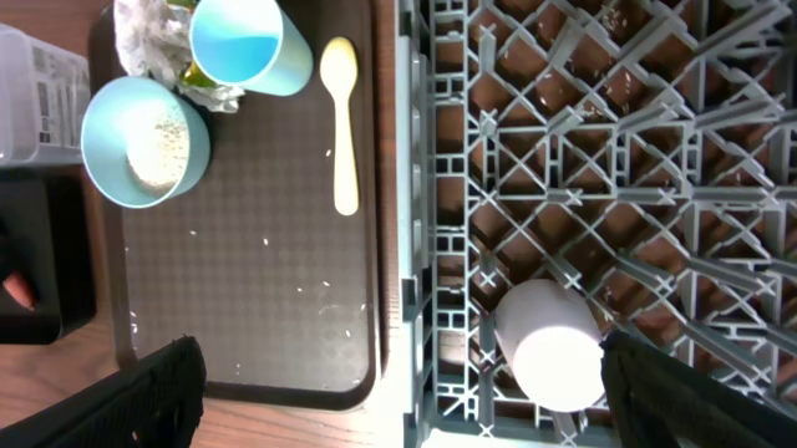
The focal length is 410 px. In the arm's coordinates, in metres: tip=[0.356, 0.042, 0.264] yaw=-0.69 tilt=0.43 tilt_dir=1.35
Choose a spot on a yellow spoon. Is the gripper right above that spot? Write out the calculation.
Yellow spoon: pixel (339, 57)
Going straight down, the gripper lands at: (458, 249)
Offset right in the picture ≈ -0.107 m
Offset up in the picture ≈ 0.170 m
Picture right, in the arm's axes = (cos(yaw), sin(yaw)) = (cos(-0.69), sin(-0.69)) = (0.771, -0.637)
Picture up, in the arm's axes = (-sin(yaw), cos(yaw)) = (0.637, 0.771)
Move = offset right · picture right + offset up · picture up = -0.107 · (0.771, -0.637) + 0.170 · (0.637, 0.771) = (0.026, 0.199) m
New position = tip + move = (0.356, 0.042) + (0.026, 0.199) = (0.382, 0.241) m
Length of the move = √(0.026² + 0.199²) = 0.201 m
Lined up (within 0.02 m)? 0.201 ≥ 0.02, so no
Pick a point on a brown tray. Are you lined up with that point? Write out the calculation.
Brown tray: pixel (242, 265)
Going straight down, the gripper lands at: (458, 249)
Offset right in the picture ≈ -0.215 m
Offset up in the picture ≈ -0.023 m
Picture right, in the arm's axes = (cos(yaw), sin(yaw)) = (cos(-0.69), sin(-0.69)) = (0.771, -0.637)
Picture up, in the arm's axes = (-sin(yaw), cos(yaw)) = (0.637, 0.771)
Move = offset right · picture right + offset up · picture up = -0.215 · (0.771, -0.637) + (-0.023) · (0.637, 0.771) = (-0.180, 0.119) m
New position = tip + move = (0.356, 0.042) + (-0.180, 0.119) = (0.176, 0.161) m
Length of the move = √((-0.180)² + 0.119²) = 0.216 m
Lined up (within 0.02 m)? 0.216 ≥ 0.02, so no
